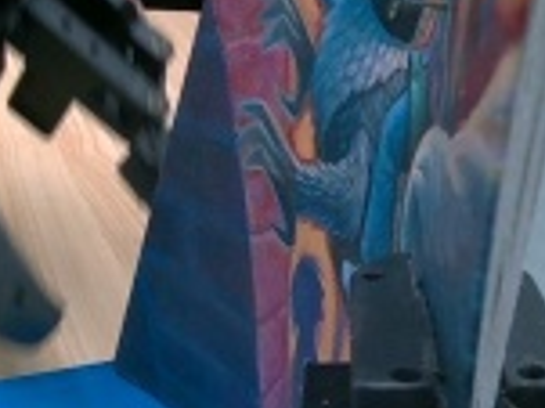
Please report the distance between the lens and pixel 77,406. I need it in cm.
It's about 22.7 centimeters away.

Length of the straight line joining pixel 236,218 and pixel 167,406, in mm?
75 millimeters

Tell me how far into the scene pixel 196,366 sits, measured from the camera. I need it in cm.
Pixel 196,366 sits about 21.3 centimeters away.

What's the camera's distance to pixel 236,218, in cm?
Close to 18.1 centimeters.

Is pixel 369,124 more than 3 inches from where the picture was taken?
yes

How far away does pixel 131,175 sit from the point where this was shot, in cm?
Estimated at 25.2 centimeters.

